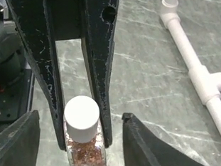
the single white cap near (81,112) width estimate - 2 centimeters.
